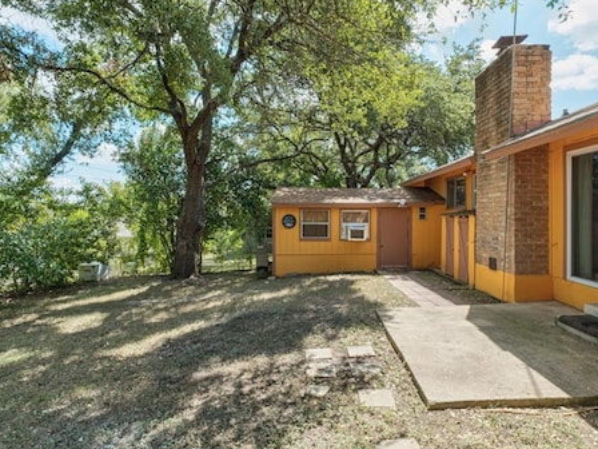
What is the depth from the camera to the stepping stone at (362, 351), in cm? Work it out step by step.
Edge pixels: (347, 352), (374, 350)
Real span across the view: about 30.3 cm
Apparent span = sqrt((374 - 347)^2 + (352 - 350)^2) = 27 px
Focal length: about 380 px
Distance from the camera = focal length * real span / apparent span = 380 * 30.3 / 27 = 426.4 cm
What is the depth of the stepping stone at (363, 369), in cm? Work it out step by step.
Edge pixels: (350, 370), (380, 369)
Real span across the view: about 30.2 cm
Apparent span = sqrt((380 - 350)^2 + (370 - 369)^2) = 30 px
Distance from the camera = focal length * real span / apparent span = 380 * 30.2 / 30 = 382.5 cm
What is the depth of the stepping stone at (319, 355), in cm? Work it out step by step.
Edge pixels: (305, 354), (332, 353)
Real span across the view: about 30.8 cm
Apparent span = sqrt((332 - 305)^2 + (354 - 353)^2) = 27 px
Distance from the camera = focal length * real span / apparent span = 380 * 30.8 / 27 = 433.5 cm
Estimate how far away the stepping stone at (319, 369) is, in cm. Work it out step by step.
Edge pixels: (305, 370), (336, 369)
Real span across the view: about 31.5 cm
Apparent span = sqrt((336 - 305)^2 + (370 - 369)^2) = 31 px
Distance from the camera = focal length * real span / apparent span = 380 * 31.5 / 31 = 386.1 cm
